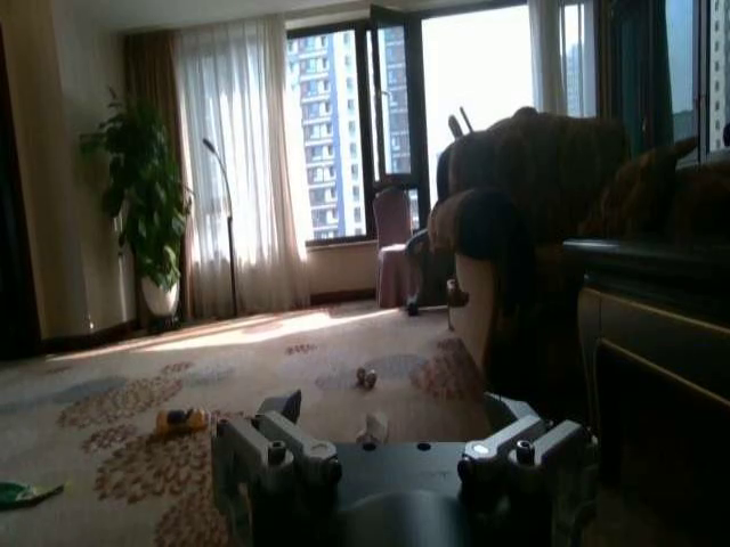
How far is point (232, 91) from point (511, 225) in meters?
3.465

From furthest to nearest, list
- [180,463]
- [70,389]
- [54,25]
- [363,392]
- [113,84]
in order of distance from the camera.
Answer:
[113,84] > [54,25] > [70,389] > [363,392] > [180,463]

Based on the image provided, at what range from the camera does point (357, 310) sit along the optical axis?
3489 mm

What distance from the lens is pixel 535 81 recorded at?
3.789 m

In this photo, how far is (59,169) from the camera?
10.113 ft

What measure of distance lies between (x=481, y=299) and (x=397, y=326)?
125.7cm

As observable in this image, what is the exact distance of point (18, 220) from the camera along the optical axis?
3055mm

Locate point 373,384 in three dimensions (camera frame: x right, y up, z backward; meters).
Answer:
(0.029, -0.368, -1.763)

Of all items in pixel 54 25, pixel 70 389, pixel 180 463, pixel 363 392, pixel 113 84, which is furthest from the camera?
pixel 113 84

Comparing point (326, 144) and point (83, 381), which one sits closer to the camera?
point (83, 381)

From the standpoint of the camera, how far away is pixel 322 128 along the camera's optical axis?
4085 millimetres

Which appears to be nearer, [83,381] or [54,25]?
[83,381]

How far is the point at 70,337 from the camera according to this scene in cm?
318.5

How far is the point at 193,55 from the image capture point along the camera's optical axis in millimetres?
3908

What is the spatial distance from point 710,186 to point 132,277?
4.296m

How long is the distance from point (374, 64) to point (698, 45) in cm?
265.8

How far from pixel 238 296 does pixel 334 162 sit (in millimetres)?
1517

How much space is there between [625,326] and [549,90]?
3.496 meters

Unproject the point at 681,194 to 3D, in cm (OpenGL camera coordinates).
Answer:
(123.2, 25.7, -144.4)

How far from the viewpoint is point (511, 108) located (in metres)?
3.923

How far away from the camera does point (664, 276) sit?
0.743m

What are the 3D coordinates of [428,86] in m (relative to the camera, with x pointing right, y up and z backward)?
(0.663, 1.597, -4.032)

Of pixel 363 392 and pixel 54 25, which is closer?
pixel 363 392
